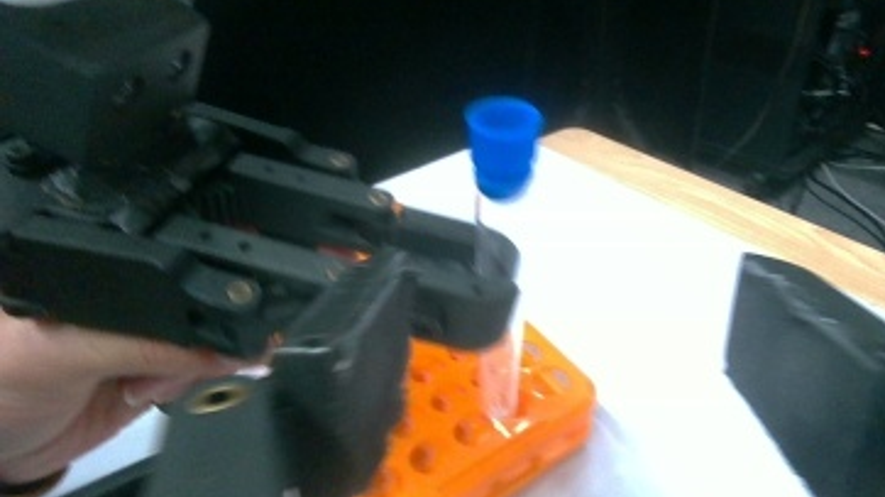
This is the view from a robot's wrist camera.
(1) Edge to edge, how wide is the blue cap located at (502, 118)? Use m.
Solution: Approximately 0.014 m.
